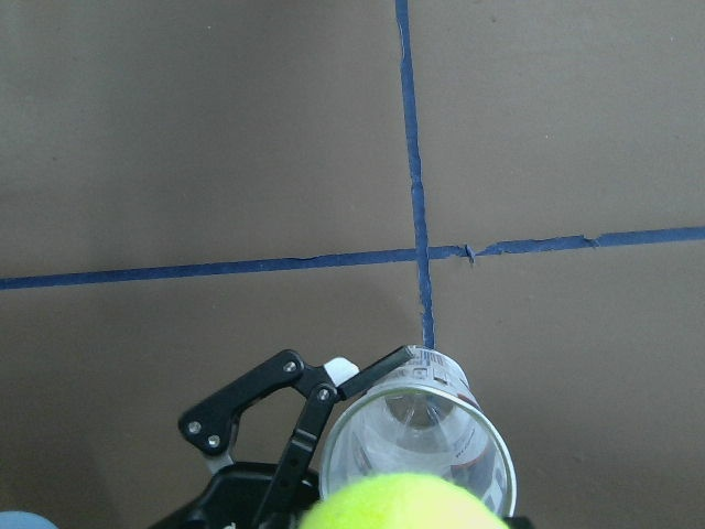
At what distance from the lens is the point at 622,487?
384 millimetres

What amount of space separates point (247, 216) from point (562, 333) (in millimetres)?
272

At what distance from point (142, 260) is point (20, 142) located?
6.46 inches

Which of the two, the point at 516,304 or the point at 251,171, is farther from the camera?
the point at 251,171

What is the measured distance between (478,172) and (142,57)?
312 millimetres

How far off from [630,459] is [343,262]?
0.266 m

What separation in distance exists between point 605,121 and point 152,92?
382 millimetres

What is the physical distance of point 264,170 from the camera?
0.434m

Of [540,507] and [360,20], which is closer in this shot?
[540,507]

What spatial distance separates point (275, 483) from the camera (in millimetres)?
215

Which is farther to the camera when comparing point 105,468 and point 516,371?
point 105,468

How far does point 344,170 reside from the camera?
1.395 feet

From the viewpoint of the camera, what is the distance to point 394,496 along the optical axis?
0.460 ft

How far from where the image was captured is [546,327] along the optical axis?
397mm

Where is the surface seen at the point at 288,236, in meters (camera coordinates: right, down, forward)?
(-0.055, -0.022, 0.428)

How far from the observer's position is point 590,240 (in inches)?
15.62

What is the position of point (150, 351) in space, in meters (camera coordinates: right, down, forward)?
(-0.175, 0.076, 0.437)

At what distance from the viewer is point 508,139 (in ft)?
1.343

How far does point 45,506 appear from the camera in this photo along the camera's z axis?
0.440 metres

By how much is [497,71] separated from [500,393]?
0.259 meters

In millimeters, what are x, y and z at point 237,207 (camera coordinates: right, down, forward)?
(-99, -47, 435)
